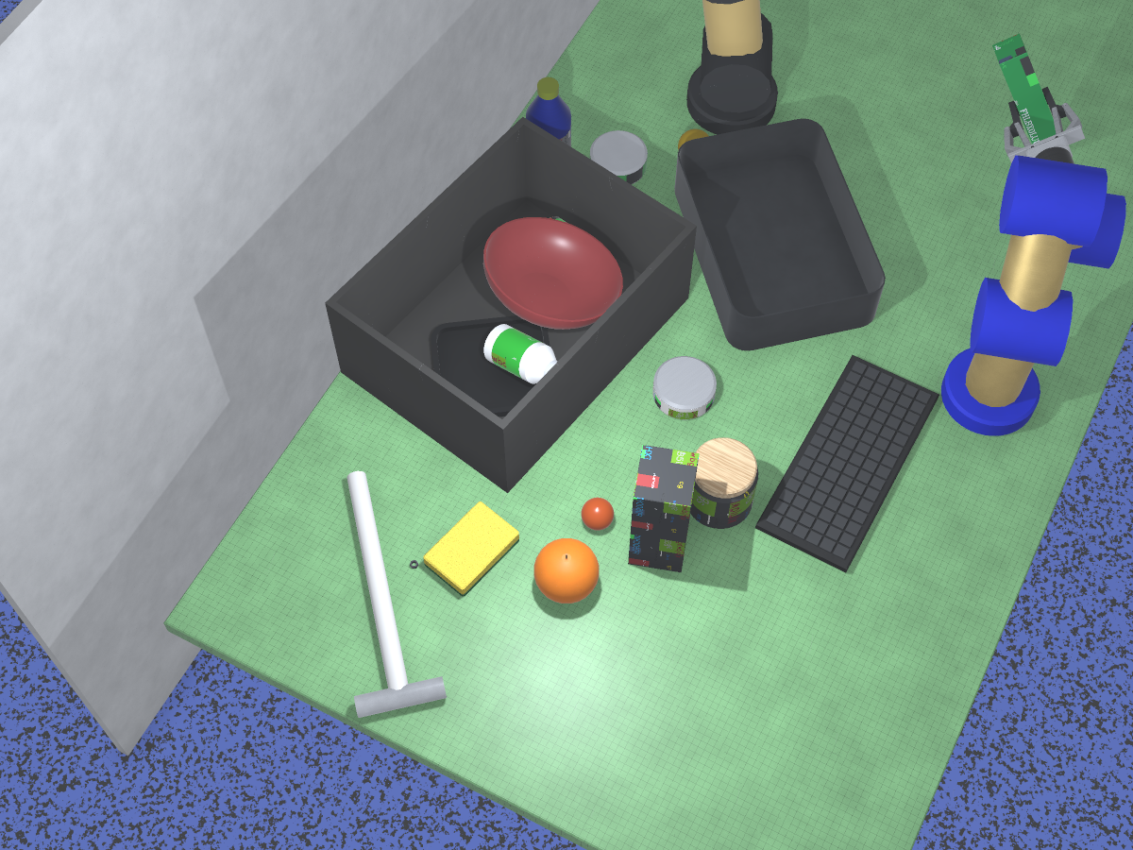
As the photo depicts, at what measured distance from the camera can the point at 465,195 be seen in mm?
2204

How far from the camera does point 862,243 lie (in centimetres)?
226.5

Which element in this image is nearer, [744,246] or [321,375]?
[744,246]

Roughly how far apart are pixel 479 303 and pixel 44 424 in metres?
0.618

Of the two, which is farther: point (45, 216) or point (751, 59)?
point (751, 59)

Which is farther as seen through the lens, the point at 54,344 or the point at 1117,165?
the point at 1117,165

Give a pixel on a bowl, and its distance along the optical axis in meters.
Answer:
(551, 272), 2.206 meters

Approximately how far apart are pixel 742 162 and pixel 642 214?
28.4cm

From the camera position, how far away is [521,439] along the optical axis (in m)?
2.057

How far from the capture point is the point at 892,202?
2371 millimetres

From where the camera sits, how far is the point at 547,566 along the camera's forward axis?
2.001 m

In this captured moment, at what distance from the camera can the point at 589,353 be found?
6.828 ft

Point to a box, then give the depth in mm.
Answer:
(1024, 88), 2256 mm

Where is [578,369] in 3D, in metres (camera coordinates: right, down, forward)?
(0.015, -0.071, 2.081)

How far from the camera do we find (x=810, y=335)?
7.369 ft

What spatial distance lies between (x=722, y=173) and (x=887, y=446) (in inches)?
20.13

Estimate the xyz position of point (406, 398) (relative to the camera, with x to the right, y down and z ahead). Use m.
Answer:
(-0.211, -0.036, 2.127)

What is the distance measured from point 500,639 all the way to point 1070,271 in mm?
984

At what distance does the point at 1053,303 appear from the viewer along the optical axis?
6.561ft
